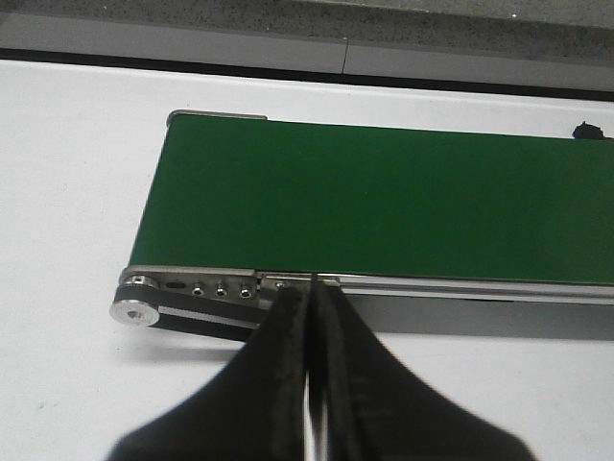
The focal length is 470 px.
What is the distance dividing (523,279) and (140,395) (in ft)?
0.837

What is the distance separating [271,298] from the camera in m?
0.300

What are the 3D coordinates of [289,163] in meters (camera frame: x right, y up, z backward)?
(-0.014, 0.035, -0.358)

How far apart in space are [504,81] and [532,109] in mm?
48

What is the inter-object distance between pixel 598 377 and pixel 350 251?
0.203m

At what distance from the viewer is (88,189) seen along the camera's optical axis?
412mm

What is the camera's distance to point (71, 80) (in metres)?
0.515

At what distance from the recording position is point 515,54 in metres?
0.531

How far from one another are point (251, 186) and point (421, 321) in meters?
0.162

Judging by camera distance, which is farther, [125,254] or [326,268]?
[125,254]

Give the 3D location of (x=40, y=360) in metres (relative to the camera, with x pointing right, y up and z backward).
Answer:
(-0.175, -0.099, -0.310)

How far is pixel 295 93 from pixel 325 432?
482 millimetres

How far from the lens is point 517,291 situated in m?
0.306

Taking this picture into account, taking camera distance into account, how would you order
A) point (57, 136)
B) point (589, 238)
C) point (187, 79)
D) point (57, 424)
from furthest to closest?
point (187, 79) → point (57, 136) → point (589, 238) → point (57, 424)

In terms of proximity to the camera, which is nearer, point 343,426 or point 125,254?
point 343,426

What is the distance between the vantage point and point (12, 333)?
1.050 ft

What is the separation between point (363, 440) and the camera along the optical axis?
0.201ft

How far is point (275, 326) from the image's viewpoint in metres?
0.099

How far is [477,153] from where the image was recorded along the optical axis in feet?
1.264

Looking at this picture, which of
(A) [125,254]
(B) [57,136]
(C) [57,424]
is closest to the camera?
(C) [57,424]

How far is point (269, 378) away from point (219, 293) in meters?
0.219

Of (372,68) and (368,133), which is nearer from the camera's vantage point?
(368,133)

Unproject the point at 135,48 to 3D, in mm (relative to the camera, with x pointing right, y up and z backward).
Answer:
(-193, 180, -531)
